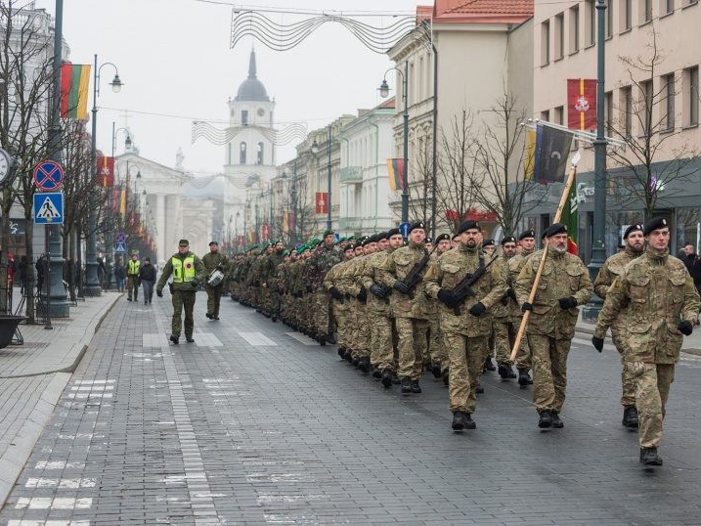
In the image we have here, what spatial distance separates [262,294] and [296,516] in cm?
2811

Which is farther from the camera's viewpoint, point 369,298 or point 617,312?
point 369,298

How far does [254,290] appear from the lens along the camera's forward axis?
38.9 metres

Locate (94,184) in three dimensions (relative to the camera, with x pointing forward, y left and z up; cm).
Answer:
(3996, 777, 239)

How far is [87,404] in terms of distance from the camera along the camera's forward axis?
44.3 feet

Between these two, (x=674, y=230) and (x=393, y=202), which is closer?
(x=674, y=230)

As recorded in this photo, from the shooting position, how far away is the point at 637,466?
9606 millimetres

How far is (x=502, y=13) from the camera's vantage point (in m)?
65.7

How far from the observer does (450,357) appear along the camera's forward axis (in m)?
11.7

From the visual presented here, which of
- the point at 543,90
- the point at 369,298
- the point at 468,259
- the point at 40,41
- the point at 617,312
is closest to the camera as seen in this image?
the point at 617,312

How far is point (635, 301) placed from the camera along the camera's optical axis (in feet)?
32.4

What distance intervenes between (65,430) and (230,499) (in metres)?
3.66

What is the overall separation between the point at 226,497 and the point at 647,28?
33190 millimetres

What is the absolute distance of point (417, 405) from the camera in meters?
13.6

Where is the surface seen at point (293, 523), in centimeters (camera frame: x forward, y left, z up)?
(755, 32, -149)

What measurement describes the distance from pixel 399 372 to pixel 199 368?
4014mm

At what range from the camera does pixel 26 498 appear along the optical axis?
8309mm

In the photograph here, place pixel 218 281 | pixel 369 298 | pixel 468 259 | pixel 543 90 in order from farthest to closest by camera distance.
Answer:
pixel 543 90, pixel 218 281, pixel 369 298, pixel 468 259

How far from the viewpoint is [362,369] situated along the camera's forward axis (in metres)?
17.4

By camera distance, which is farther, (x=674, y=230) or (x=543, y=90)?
(x=543, y=90)

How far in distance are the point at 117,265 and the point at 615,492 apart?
199 feet

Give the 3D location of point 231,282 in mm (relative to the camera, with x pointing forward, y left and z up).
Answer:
(50163, 4539, -726)

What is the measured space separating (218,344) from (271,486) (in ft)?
46.7
